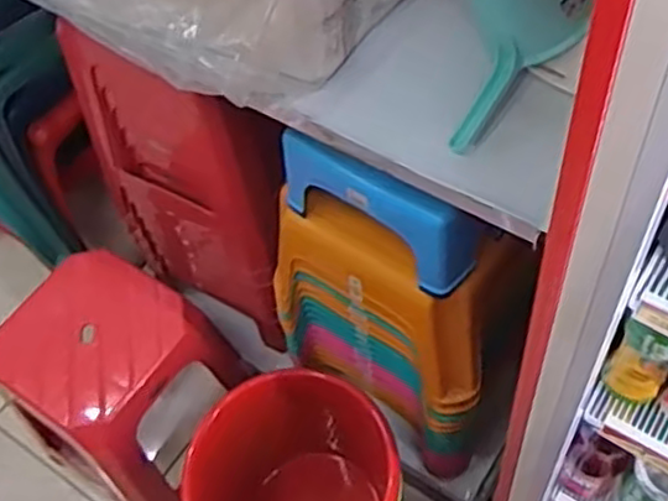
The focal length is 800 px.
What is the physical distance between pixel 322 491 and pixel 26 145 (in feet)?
2.61

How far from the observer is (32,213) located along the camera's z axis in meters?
1.54

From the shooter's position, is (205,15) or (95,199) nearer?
(205,15)

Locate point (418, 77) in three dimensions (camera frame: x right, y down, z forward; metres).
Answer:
(0.099, -0.203, 0.930)

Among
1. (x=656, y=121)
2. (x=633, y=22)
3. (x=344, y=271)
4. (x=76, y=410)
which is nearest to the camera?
(x=633, y=22)

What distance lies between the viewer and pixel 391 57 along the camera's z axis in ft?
3.06

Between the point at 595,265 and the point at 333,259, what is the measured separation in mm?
648

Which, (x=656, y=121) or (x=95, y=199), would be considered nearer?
(x=656, y=121)

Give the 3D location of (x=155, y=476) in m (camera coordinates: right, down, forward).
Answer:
(-0.345, 0.438, 1.615)

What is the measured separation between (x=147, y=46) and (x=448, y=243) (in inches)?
16.36

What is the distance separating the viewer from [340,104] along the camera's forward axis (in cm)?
89.6

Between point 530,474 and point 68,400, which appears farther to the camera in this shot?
point 68,400

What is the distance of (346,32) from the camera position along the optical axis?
0.88 m

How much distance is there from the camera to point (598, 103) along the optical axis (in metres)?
0.42

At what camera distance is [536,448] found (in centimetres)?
84.8

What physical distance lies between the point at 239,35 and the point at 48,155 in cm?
77.5

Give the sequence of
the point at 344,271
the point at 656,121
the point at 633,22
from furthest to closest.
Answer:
the point at 344,271 > the point at 656,121 > the point at 633,22

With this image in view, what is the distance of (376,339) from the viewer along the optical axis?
4.000 ft

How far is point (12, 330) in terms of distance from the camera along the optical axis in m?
1.36

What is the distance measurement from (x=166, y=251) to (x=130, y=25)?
76.9 cm

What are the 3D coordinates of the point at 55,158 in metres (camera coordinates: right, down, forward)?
(-0.489, -0.162, 1.440)

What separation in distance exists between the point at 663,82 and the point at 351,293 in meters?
0.80

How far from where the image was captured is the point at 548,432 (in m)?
0.81
